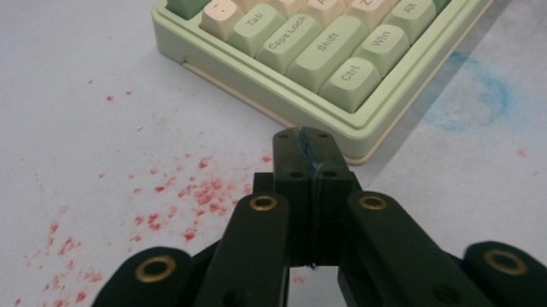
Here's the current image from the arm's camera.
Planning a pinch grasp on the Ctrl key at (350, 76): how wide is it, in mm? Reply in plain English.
The Ctrl key at (350, 76) has a width of 16 mm.

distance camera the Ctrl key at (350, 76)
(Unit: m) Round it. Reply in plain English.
The estimated depth of the Ctrl key at (350, 76) from the camera is 0.13 m.

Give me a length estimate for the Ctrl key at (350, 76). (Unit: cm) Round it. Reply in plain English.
In real life, the Ctrl key at (350, 76) is about 2 cm long.

